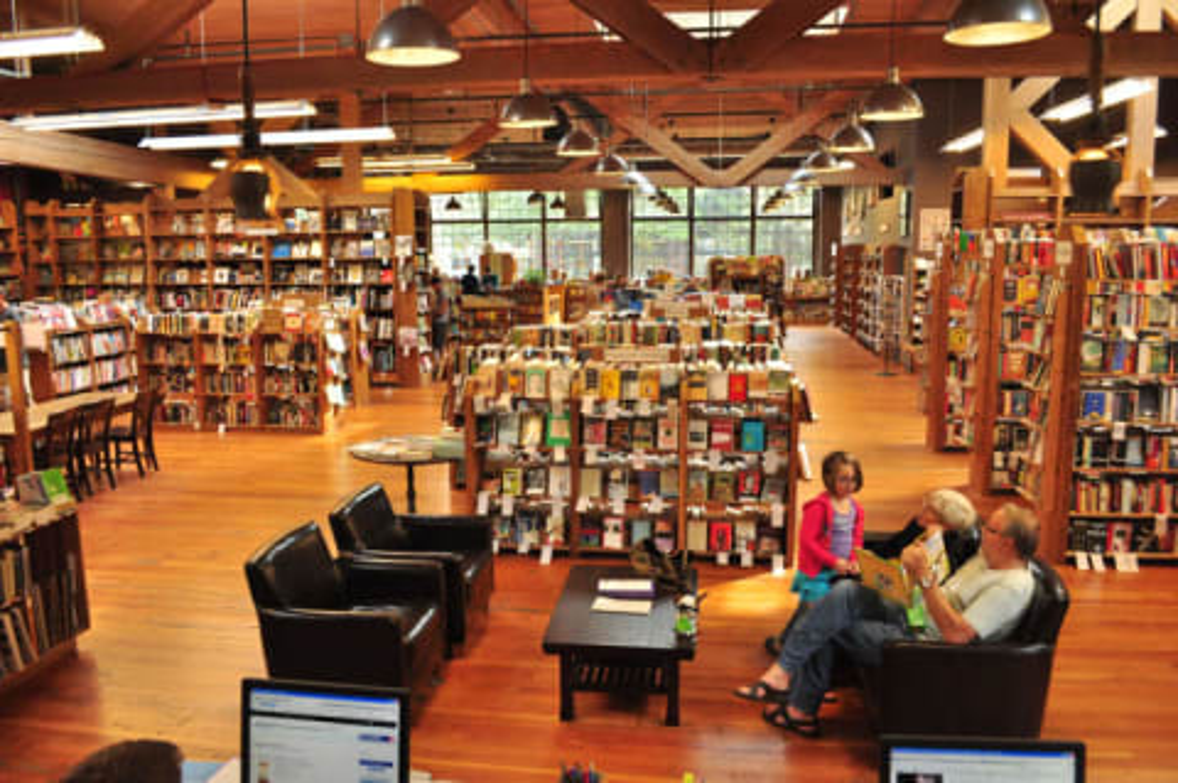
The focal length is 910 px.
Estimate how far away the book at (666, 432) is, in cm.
615.6
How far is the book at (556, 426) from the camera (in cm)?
627.7
